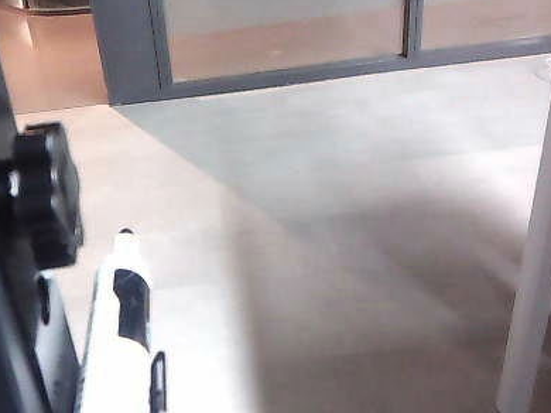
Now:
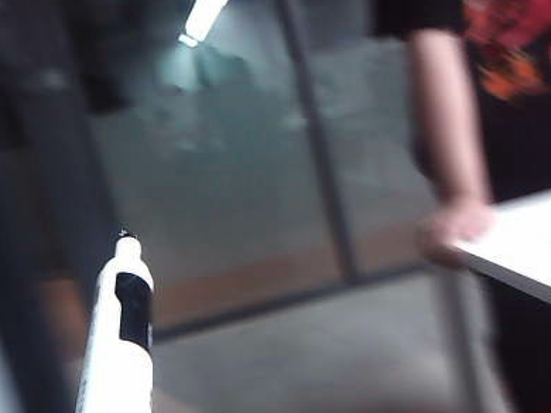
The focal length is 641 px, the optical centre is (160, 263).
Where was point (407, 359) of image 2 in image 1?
[452, 151]
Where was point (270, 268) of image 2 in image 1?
[318, 26]
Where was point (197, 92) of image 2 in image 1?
out of view
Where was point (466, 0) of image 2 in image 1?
out of view
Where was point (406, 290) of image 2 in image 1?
[466, 75]
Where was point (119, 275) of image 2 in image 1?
moved
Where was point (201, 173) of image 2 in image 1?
out of view
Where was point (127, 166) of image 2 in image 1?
out of view
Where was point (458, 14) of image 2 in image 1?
out of view
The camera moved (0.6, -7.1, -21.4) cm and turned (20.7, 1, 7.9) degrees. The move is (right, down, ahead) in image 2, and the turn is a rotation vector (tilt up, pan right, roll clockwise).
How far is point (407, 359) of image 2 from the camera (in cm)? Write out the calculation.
Same point in image 1: (452, 151)
Lens distortion: small
Without the rotation = (452, 151) rotated by (-20.7, -1, -7.9) degrees = (434, 346)
Shift in x = 434 − 407 = 27 px
Pixels from centre = 434 − 160 = 274 px
Depth = (focal length × move right − pixels from centre × move ahead) ÷ shift = (641 × 0.6 − 274 × (-21.4)) ÷ 27 = (384.6 − (-5863.6)) ÷ 27 = 6248.2 ÷ 27 = 231.4 cm
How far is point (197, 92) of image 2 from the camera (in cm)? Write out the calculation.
Same point in image 1: out of view, so can't triangulate
Depth ≈ 286.5 cm
